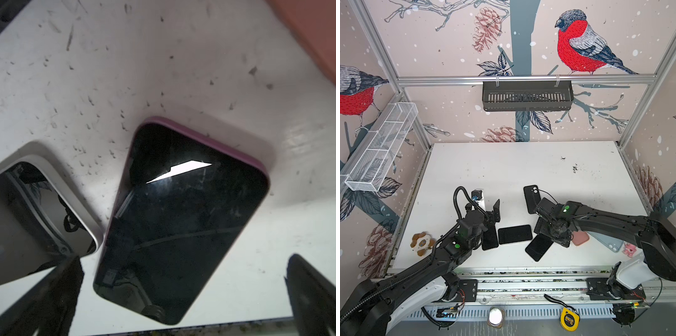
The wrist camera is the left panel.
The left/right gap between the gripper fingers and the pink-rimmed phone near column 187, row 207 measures 0.003 m right.
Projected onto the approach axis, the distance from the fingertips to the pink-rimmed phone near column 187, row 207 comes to 0.028 m.
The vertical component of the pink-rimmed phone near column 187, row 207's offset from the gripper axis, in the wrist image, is 0.006 m up.
